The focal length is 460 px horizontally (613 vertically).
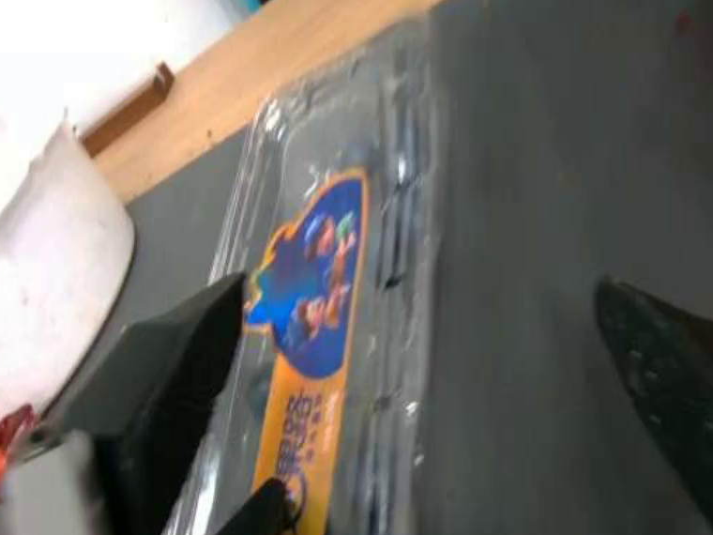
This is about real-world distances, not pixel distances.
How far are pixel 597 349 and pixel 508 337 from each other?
0.030m

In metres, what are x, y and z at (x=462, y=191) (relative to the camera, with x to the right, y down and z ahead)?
(0.051, -0.027, 0.214)

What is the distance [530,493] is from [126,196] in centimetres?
45.7

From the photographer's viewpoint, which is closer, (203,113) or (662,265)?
(662,265)

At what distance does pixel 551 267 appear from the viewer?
0.167 meters

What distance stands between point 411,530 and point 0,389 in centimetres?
28.6

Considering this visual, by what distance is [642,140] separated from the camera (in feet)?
0.563

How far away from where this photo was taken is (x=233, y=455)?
0.203 m

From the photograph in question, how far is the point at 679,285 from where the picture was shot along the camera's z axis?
137 mm

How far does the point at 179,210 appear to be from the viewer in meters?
0.383

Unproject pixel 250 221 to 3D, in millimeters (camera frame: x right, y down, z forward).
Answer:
(-69, -22, 304)

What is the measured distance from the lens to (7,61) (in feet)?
2.069

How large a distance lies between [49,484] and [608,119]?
0.204m

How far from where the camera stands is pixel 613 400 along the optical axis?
0.437 ft

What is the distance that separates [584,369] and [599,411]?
0.012 m

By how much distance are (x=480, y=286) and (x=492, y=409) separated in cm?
4.2

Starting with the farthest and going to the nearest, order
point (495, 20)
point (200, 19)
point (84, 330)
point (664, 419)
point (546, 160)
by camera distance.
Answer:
point (200, 19)
point (84, 330)
point (495, 20)
point (546, 160)
point (664, 419)

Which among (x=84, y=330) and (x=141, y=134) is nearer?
(x=84, y=330)

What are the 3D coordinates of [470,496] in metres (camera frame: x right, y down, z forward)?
(0.036, 0.054, 0.142)

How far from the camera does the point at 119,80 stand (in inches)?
23.75

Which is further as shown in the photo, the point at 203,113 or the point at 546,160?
the point at 203,113

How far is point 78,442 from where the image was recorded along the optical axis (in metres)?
0.069

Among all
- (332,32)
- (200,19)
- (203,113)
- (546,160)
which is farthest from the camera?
(200,19)
